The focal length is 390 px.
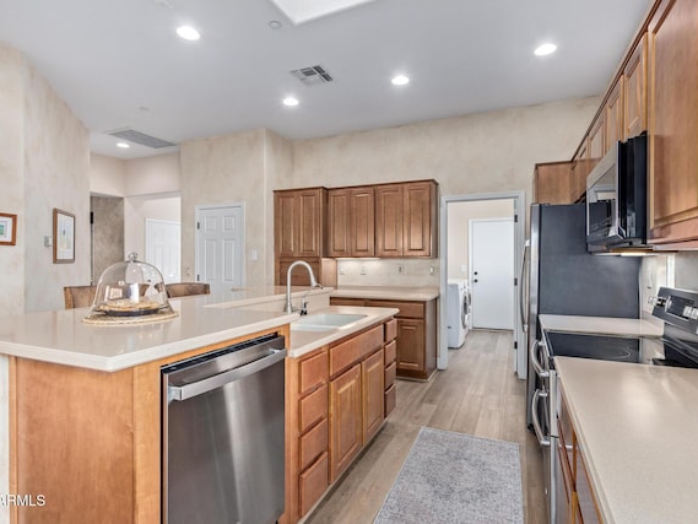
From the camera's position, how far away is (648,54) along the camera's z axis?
58.7 inches

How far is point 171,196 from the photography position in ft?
21.0

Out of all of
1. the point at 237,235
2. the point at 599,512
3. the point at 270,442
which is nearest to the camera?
the point at 599,512

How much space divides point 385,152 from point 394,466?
3.69m

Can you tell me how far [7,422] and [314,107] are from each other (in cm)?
381

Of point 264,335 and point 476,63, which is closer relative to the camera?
point 264,335

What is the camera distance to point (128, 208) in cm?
661

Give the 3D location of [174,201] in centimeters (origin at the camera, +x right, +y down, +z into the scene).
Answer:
(-344, -119, 765)

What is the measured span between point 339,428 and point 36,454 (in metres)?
1.33

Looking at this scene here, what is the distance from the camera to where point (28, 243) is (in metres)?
3.29

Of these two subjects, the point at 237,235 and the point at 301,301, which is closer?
the point at 301,301

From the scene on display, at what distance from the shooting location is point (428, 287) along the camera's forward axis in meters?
4.66

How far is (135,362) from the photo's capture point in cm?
107

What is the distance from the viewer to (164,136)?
208 inches

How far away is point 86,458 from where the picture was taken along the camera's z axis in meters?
1.17

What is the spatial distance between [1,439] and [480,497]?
2143 mm

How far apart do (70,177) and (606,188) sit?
200 inches

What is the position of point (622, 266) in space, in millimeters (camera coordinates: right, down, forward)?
(1839, 33, 2582)

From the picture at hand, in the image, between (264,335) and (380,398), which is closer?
(264,335)

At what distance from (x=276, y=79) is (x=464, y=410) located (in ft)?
11.2

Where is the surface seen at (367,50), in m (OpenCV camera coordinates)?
(0.15, -1.71, 3.12)

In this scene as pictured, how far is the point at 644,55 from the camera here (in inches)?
60.0

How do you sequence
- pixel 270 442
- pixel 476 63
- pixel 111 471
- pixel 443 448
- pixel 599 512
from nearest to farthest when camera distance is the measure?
pixel 599 512, pixel 111 471, pixel 270 442, pixel 443 448, pixel 476 63
